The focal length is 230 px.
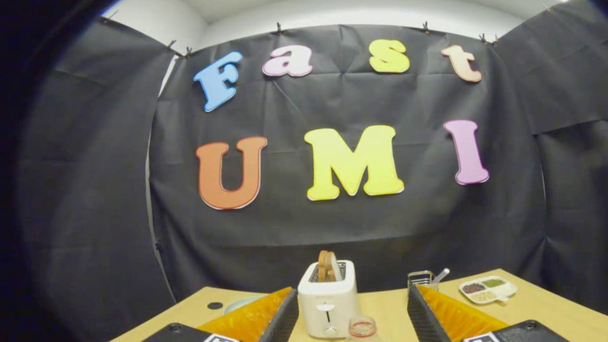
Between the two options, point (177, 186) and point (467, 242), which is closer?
point (467, 242)

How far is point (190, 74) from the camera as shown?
42.32 inches

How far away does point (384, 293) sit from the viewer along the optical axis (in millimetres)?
552

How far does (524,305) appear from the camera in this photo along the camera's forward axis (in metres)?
0.268

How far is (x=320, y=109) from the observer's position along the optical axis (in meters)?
0.888

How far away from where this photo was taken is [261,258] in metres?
0.784

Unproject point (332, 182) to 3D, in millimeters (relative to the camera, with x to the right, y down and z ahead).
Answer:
(98, 45, 803)

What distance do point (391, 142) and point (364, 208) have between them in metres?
0.295

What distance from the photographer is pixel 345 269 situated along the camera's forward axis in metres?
0.506

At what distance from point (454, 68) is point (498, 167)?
0.588 metres

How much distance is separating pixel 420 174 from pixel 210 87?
1059mm

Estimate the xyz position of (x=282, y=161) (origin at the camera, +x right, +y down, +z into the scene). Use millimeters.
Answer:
(-80, -40, 857)

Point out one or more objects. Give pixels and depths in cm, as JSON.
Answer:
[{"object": "white toaster", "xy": [328, 299], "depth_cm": 36.6}]

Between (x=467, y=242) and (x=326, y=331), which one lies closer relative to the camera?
(x=326, y=331)

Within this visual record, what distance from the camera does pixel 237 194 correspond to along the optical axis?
0.860 metres

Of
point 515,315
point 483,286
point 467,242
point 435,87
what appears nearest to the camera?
point 515,315

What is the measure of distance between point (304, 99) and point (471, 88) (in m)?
0.763

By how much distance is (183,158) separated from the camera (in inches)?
37.29
